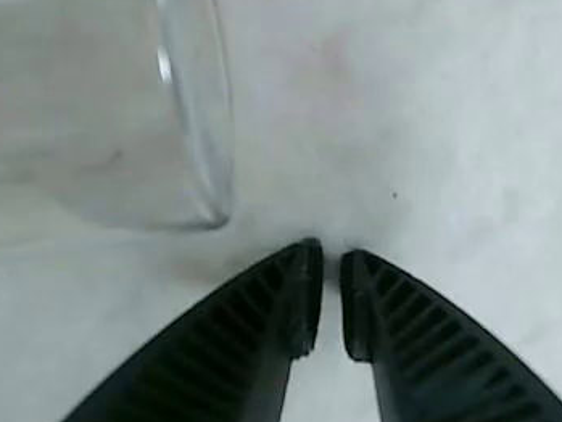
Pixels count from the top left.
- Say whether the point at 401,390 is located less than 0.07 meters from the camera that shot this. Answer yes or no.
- no
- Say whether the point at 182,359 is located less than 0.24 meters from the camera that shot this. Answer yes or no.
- yes
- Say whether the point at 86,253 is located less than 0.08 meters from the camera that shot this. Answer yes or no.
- no
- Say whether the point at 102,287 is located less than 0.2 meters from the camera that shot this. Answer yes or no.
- yes
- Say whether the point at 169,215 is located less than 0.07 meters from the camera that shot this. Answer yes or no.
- no
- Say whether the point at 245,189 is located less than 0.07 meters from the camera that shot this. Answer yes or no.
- no
